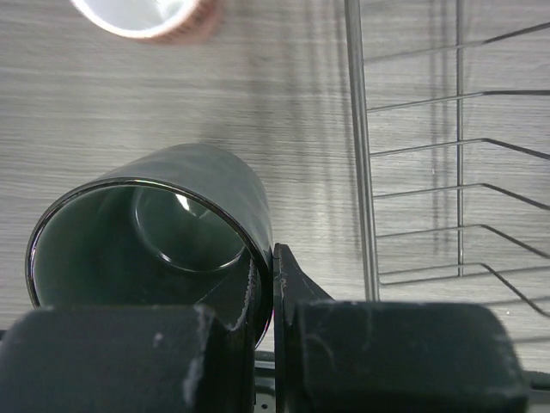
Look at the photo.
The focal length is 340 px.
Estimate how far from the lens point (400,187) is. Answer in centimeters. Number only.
25.5

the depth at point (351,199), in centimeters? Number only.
26.0

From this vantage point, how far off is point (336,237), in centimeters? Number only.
27.0

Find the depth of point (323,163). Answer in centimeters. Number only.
25.3

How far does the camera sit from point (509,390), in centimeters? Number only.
3.0

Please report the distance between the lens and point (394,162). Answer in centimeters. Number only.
24.9

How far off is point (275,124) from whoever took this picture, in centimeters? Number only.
24.6

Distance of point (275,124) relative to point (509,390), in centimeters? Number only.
23.0

